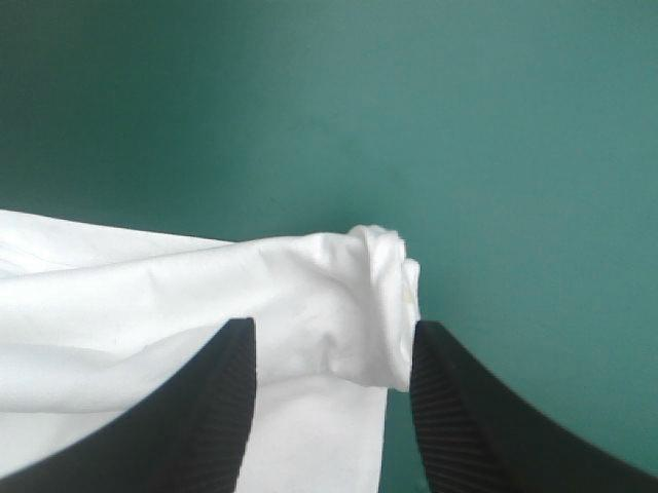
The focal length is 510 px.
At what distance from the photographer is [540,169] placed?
21.4cm

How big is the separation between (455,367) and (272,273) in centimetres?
11.6

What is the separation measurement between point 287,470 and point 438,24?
0.195m

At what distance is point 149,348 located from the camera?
0.664 ft

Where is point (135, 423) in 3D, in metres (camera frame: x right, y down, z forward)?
(-0.028, 0.030, 0.075)

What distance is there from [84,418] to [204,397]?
16.3 centimetres

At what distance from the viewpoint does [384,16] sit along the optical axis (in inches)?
8.57

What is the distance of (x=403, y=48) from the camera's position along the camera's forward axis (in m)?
0.217

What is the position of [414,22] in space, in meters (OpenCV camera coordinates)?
(0.037, -0.085, 0.217)

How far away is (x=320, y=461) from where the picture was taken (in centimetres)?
20.8

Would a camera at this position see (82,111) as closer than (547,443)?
No

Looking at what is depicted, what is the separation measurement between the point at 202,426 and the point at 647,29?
23.0cm

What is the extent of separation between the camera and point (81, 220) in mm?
226

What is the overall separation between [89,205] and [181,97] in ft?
0.206

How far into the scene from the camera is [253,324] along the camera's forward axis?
0.116 metres

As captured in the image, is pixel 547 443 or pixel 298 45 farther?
pixel 298 45

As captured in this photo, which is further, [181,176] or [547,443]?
[181,176]

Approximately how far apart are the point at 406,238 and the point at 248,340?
12.1cm

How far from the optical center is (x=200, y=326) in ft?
0.669

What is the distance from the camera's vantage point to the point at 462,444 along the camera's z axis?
8.3 centimetres

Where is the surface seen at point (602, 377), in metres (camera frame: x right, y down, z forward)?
(0.114, 0.064, 0.213)
